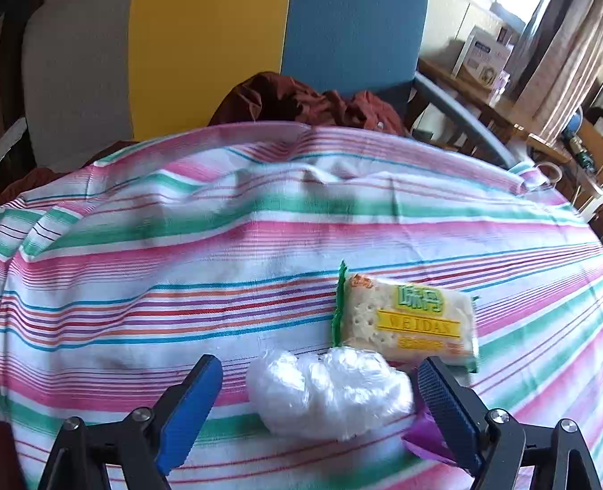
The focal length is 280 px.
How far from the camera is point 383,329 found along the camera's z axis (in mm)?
143

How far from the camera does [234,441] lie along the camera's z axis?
0.11m

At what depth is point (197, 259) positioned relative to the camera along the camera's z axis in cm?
15.9

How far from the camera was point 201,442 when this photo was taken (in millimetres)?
106

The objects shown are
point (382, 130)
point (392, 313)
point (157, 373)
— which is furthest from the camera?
point (382, 130)

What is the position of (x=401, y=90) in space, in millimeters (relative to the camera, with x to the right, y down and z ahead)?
(271, -450, 658)

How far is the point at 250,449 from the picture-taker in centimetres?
10.9

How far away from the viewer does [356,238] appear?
203 millimetres

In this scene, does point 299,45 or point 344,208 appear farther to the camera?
point 299,45

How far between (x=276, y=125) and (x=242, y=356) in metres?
0.21

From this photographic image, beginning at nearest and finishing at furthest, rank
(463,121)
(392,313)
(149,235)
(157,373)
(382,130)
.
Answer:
(157,373), (392,313), (149,235), (382,130), (463,121)

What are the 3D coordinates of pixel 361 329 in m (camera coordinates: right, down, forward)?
(0.033, 0.046, 0.143)

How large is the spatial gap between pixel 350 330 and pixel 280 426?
6.6cm

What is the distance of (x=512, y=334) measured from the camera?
172 millimetres

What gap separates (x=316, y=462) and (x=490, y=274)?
213 mm

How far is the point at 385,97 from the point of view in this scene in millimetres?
668

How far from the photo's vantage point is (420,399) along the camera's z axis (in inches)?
5.37

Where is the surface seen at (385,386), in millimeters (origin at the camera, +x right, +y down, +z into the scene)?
(37, 63, 107)

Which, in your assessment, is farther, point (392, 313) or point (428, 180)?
point (428, 180)

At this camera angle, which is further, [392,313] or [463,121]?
[463,121]

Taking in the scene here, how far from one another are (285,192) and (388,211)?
0.293ft

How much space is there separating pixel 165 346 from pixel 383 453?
0.14 m

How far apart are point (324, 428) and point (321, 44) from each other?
726mm
